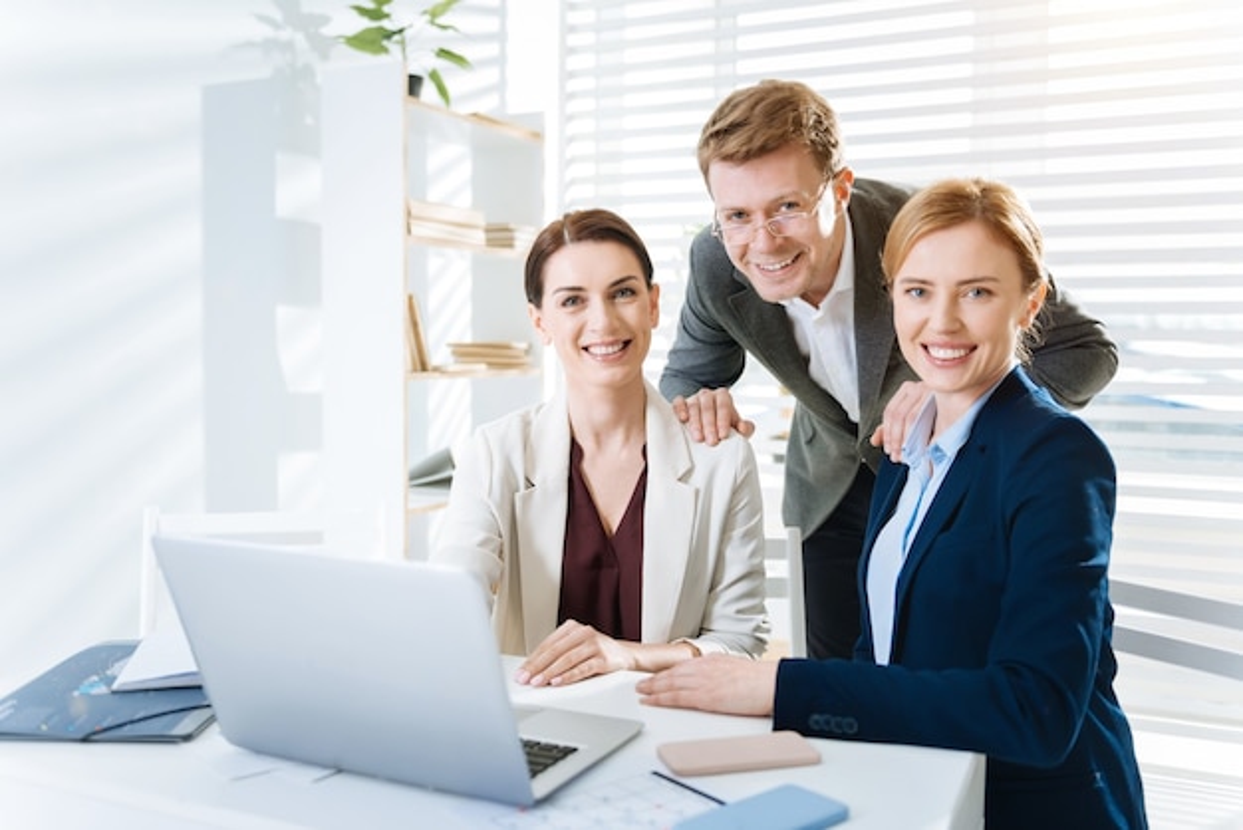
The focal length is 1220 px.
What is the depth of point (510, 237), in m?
3.795
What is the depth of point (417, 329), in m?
3.442
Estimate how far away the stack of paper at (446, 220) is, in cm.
351.1
